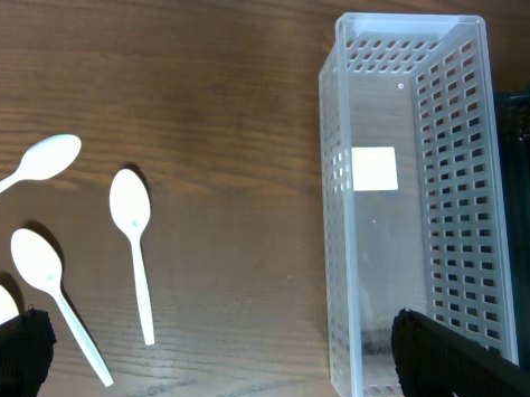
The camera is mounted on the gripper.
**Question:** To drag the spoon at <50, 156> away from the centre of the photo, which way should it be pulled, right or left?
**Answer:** left

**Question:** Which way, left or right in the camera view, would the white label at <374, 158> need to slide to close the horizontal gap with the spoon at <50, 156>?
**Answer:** left

